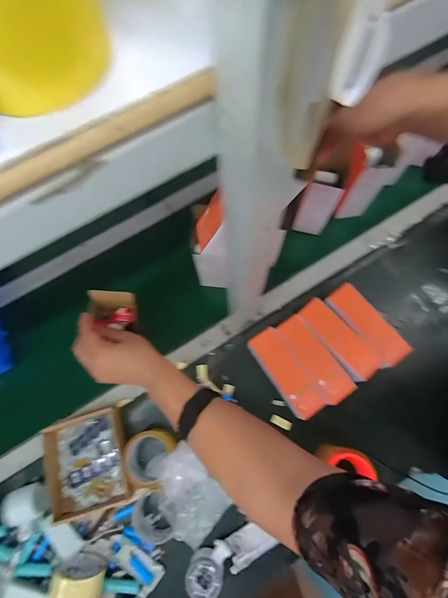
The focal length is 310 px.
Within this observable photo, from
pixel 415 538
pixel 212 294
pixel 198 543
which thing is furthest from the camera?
pixel 212 294

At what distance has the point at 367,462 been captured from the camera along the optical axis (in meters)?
0.535

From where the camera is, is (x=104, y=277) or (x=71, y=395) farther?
(x=71, y=395)

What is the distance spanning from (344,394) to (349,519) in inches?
13.33

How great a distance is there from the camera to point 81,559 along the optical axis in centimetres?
56.2

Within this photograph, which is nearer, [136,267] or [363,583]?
[363,583]

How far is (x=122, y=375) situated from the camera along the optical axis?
1.428 feet

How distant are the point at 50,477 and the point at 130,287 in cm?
42.3

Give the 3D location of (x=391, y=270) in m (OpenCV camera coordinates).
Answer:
(0.387, -0.065, 0.710)

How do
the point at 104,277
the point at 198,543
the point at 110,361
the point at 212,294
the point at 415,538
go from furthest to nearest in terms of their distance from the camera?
the point at 212,294
the point at 104,277
the point at 198,543
the point at 110,361
the point at 415,538

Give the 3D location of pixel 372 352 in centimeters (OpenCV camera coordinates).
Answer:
(28.7, 10.3, 59.1)

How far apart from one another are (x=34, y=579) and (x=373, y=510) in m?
0.638

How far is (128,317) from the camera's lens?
1.740 feet

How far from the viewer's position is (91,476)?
1.913 feet

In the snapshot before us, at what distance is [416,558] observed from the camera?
21.4 cm

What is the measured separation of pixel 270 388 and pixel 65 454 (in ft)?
1.396

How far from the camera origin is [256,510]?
0.328 m

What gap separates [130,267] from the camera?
767mm

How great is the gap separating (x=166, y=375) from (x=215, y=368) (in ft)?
0.761

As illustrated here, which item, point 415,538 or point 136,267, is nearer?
point 415,538

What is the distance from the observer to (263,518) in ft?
1.060

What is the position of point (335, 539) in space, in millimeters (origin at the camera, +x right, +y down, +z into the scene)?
(93, 201, 257)
